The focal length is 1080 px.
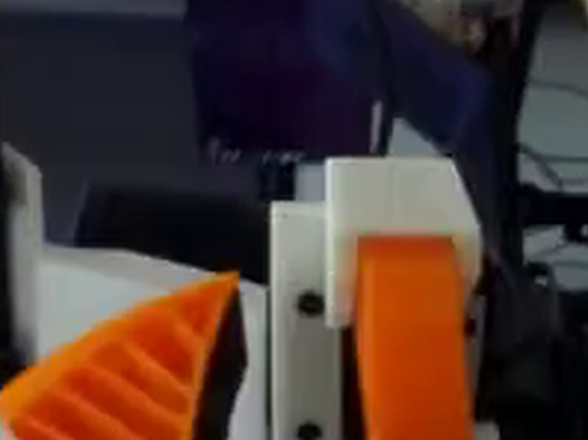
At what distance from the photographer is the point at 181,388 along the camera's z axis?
0.586ft

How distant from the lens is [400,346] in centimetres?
21.5

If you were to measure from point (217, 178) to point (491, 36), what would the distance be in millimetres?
1623

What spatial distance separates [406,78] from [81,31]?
2.455m

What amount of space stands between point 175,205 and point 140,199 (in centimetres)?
1.2

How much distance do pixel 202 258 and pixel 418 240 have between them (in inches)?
6.02

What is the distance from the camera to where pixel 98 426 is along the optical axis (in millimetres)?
174

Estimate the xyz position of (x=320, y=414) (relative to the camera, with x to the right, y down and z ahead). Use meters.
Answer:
(0.008, 0.055, 0.310)

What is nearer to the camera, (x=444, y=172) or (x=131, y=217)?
(x=444, y=172)

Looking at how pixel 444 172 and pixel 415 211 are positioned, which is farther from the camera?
pixel 444 172

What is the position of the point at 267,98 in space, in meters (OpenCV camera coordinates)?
(-0.045, -0.232, 2.123)

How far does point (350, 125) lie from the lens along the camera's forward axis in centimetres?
220.9

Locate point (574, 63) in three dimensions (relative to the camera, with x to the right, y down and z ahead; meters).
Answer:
(0.679, -0.383, 2.565)

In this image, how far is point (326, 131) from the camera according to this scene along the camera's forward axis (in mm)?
2209

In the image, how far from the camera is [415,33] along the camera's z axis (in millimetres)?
959

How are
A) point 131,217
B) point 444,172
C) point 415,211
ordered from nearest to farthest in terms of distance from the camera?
1. point 415,211
2. point 444,172
3. point 131,217

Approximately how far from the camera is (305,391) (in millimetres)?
307

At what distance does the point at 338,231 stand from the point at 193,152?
2.859 m

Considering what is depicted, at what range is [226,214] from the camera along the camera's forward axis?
0.384 metres

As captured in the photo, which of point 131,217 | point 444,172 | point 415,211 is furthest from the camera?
point 131,217

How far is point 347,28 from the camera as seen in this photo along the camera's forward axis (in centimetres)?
205.2
